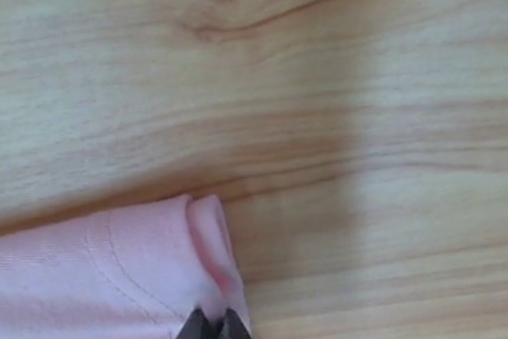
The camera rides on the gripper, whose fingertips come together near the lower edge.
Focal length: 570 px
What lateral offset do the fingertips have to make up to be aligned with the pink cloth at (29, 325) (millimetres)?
52 mm left
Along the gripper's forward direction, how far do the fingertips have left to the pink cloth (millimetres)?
5 mm
